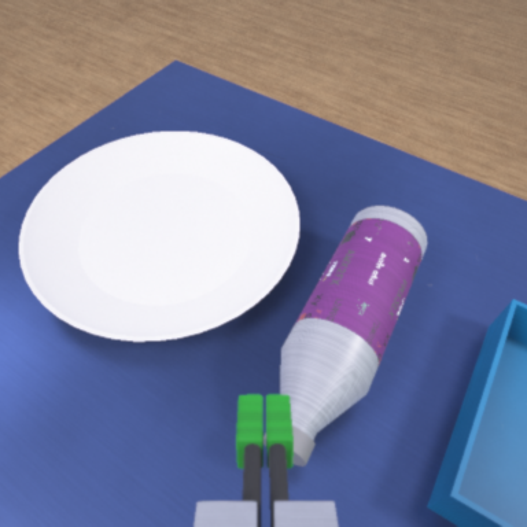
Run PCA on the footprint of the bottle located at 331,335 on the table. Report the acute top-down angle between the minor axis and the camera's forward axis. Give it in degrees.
62 deg
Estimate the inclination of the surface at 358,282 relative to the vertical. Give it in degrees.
85 deg
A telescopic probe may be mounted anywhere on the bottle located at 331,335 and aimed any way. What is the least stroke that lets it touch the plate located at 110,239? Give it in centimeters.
3cm
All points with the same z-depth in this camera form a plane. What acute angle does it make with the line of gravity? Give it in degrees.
53 deg
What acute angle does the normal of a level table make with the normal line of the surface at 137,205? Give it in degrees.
0 deg
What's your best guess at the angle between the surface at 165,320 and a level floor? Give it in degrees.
26 deg
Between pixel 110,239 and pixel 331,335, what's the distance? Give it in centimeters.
23cm
